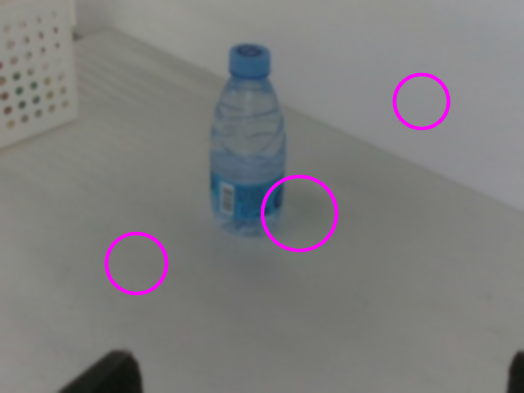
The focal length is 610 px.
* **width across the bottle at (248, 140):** 6.2 cm
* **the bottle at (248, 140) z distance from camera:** 48.0 cm
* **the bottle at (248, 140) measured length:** 16.4 cm
